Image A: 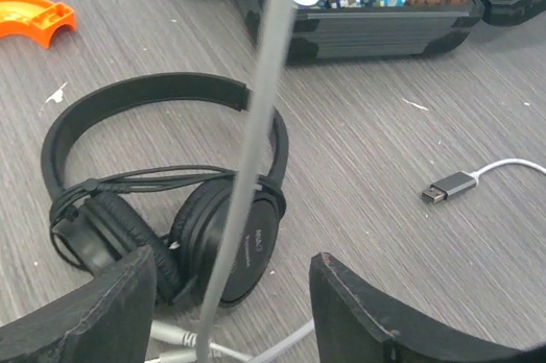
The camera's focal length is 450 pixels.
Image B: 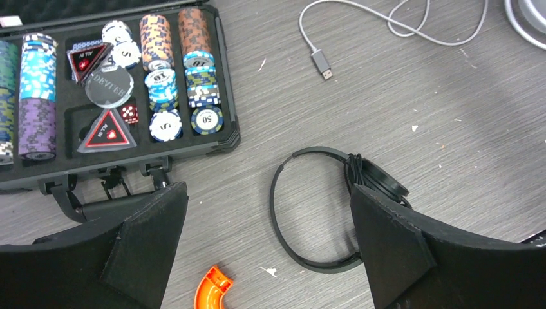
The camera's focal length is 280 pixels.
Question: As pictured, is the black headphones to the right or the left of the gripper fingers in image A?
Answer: Left

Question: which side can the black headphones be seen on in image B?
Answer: Right

